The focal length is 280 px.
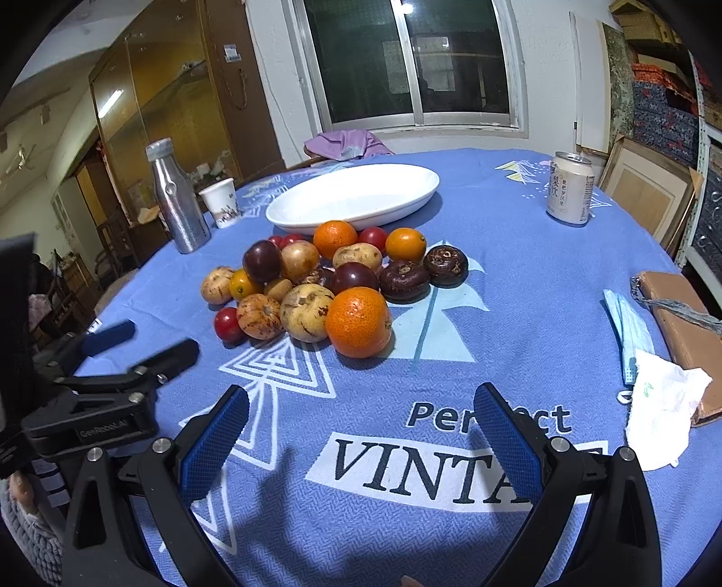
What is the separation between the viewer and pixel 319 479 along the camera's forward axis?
0.128 m

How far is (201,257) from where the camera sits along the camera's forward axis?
395 mm

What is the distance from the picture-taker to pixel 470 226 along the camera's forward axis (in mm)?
307

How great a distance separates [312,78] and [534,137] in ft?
4.152

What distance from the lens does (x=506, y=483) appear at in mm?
105

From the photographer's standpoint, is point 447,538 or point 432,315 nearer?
point 447,538

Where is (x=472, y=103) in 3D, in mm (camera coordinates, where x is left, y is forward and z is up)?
(-588, 1111, 1102)

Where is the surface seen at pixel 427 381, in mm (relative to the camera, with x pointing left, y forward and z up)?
(-40, 168, -47)

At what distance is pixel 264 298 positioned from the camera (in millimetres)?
218

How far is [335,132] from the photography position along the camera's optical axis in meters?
1.105

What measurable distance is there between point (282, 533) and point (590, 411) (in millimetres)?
191

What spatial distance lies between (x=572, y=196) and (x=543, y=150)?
4.140 feet

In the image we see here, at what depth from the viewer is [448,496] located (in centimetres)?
10.8

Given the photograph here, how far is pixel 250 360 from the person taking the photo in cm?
21.2

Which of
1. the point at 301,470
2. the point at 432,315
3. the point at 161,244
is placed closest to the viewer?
the point at 301,470

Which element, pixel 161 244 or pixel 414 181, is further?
pixel 161 244

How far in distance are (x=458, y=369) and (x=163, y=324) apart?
0.321 m
